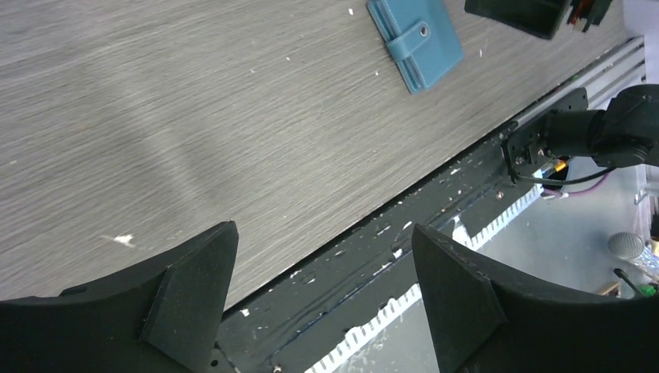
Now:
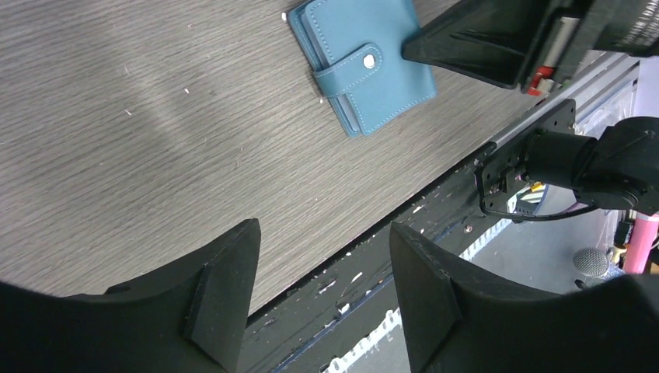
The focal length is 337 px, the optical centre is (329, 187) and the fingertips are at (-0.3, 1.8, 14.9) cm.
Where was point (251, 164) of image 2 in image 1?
[328, 116]
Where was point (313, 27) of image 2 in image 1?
[386, 8]
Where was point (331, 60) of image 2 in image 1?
[398, 32]
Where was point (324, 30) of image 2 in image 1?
[392, 11]
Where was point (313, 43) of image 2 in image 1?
[385, 21]
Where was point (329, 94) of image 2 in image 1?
[398, 58]
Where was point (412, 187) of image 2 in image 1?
[449, 151]
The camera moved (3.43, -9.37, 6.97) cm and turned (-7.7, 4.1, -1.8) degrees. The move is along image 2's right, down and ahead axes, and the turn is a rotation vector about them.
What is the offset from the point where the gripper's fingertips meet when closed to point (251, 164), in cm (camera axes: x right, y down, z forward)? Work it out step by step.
Same point in image 1: (328, 116)
Lens distortion: small
Corrected for the turn = (328, 116) rotated by (7.7, -4.1, 1.8) degrees = (306, 66)
Disparity in y = 66 - 164 = -98 px
Pixels from centre = 66 - 187 = -121 px
Depth = (focal length * move down - pixels from centre * move ahead) / disparity = (337 * (-9.37) - (-121) * 6.97) / (-98) = (-3157.69 - (-843.37)) / (-98) = -2314.32 / (-98) = 23.6 cm
Right of the camera = (x - centre x) * depth / focal length = (251 - 329) * 23.6 / 337 = -5.5 cm
Down from the camera = (y - centre y) * depth / focal length = (164 - 187) * 23.6 / 337 = -1.6 cm
From the fingertips = (right, down, depth) - fingertips = (-5.5, -1.6, 23.6) - (-0.3, 1.8, 14.9) = (-5.2, -3.4, 8.7) cm
Would closing now pinch that exact spot? no
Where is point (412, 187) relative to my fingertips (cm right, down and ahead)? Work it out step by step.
Same point in image 1: (449, 151)
Lens distortion: small
Corrected for the turn = (449, 151) rotated by (7.7, -4.1, 1.8) degrees = (427, 109)
Disparity in y = 109 - 187 = -78 px
Pixels from centre = 109 - 187 = -78 px
Depth = (focal length * move down - pixels from centre * move ahead) / disparity = (337 * (-9.37) - (-78) * 6.97) / (-78) = (-3157.69 - (-543.66)) / (-78) = -2614.03 / (-78) = 33.5 cm
Right of the camera = (x - centre x) * depth / focal length = (412 - 329) * 33.5 / 337 = 8.3 cm
Down from the camera = (y - centre y) * depth / focal length = (187 - 187) * 33.5 / 337 = 0.0 cm
From the fingertips = (right, down, depth) - fingertips = (8.3, 0.0, 33.5) - (-0.3, 1.8, 14.9) = (8.6, -1.8, 18.6) cm
Would closing now pinch that exact spot? no
